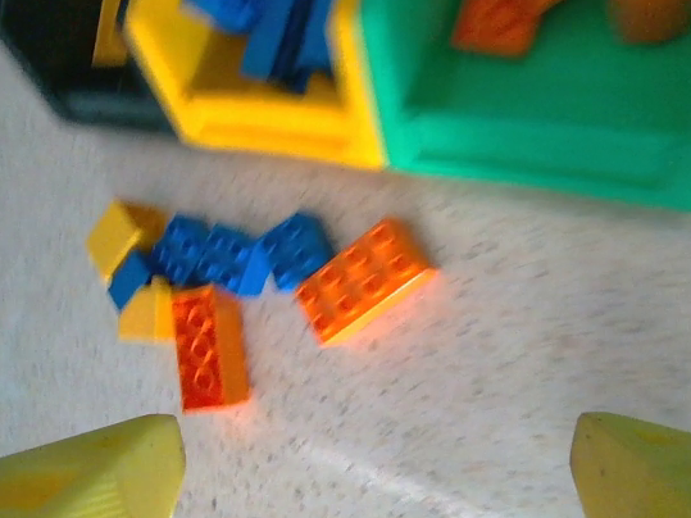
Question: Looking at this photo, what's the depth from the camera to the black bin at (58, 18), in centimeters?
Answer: approximately 31 cm

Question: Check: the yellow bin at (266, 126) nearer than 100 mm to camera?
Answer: no

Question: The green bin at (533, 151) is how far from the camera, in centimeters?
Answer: approximately 18 cm

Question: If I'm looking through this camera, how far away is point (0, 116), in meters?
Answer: approximately 0.43 m

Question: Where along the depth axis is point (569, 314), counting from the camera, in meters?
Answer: approximately 0.20 m

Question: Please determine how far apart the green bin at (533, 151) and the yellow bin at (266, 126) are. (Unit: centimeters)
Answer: approximately 12 cm

